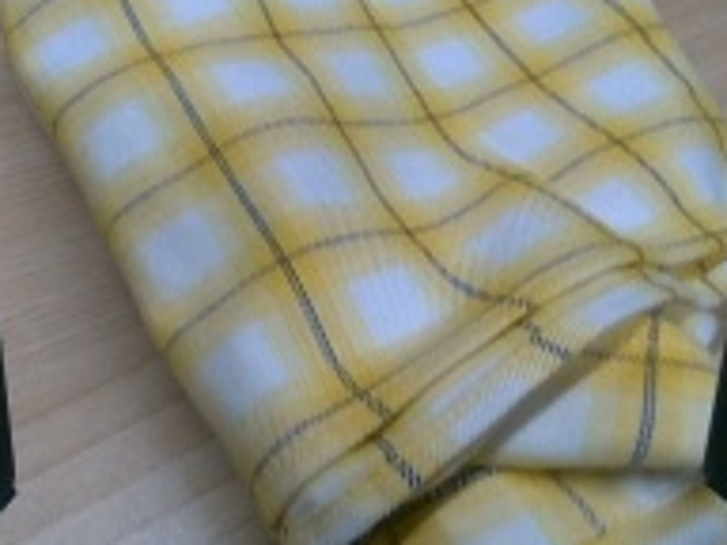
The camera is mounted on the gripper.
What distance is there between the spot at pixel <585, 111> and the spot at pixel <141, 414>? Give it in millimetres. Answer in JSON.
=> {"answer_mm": 121}
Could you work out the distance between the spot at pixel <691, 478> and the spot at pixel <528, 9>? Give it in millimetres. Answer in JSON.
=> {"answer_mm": 129}
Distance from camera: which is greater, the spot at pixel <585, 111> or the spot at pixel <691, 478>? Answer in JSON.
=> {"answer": "spot at pixel <585, 111>"}
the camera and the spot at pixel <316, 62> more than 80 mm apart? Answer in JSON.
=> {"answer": true}
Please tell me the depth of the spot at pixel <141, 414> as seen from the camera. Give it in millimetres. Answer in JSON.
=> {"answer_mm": 161}
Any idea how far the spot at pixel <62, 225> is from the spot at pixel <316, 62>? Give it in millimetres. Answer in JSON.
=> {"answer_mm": 69}
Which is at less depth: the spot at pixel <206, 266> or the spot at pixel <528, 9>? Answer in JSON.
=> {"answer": "spot at pixel <206, 266>"}
